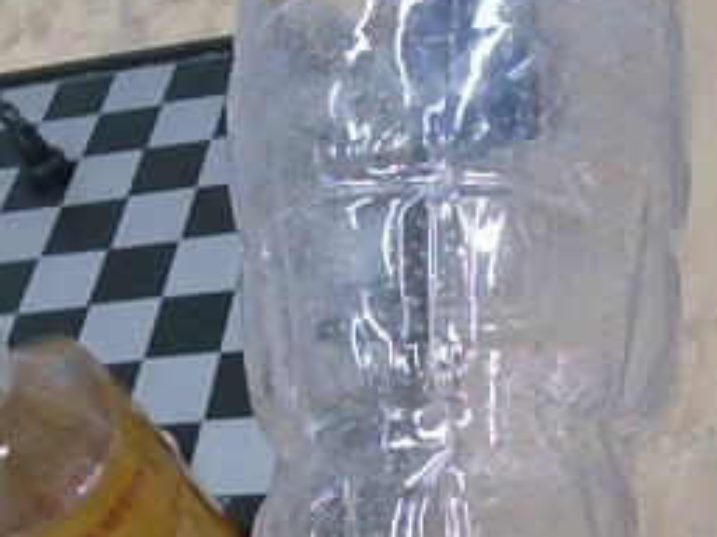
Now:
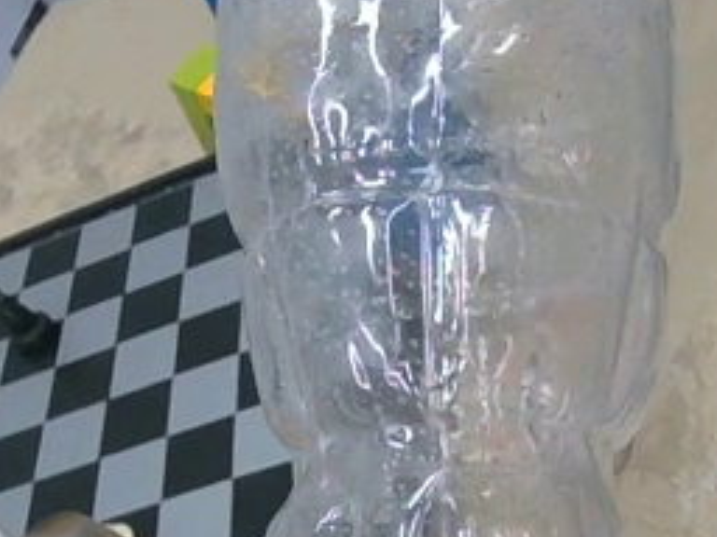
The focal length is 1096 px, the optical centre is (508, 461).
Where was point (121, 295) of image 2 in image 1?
[143, 149]
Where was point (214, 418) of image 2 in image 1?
[213, 289]
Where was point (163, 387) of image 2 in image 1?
[167, 248]
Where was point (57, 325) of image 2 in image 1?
[71, 165]
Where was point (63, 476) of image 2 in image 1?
[48, 315]
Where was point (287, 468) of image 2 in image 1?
hidden
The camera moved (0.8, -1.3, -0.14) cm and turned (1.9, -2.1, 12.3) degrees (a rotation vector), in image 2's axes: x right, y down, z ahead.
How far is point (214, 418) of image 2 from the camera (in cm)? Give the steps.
In image 1: (213, 289)
Lens distortion: small
With the camera's turn undone = (213, 289) rotated by (-1.9, 2.1, -12.3) degrees = (231, 389)
Disparity in y = 389 − 418 = -29 px
Pixels from centre = 389 − 461 = -72 px
Depth = (focal length × move down − pixels from centre × move ahead) / disparity = (1096 × (-1.3) − (-72) × (-0.14)) / (-29) = (-1424.8 − 10.08) / (-29) = -1434.88 / (-29) = 49.5 cm
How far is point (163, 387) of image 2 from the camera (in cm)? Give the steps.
In image 1: (167, 248)
Lens distortion: small
With the camera's turn undone = (167, 248) rotated by (-1.9, 2.1, -12.3) degrees = (179, 359)
Disparity in y = 359 − 387 = -28 px
Pixels from centre = 359 − 461 = -102 px
Depth = (focal length × move down − pixels from centre × move ahead) / disparity = (1096 × (-1.3) − (-102) × (-0.14)) / (-28) = (-1424.8 − 14.28) / (-28) = -1439.08 / (-28) = 51.4 cm
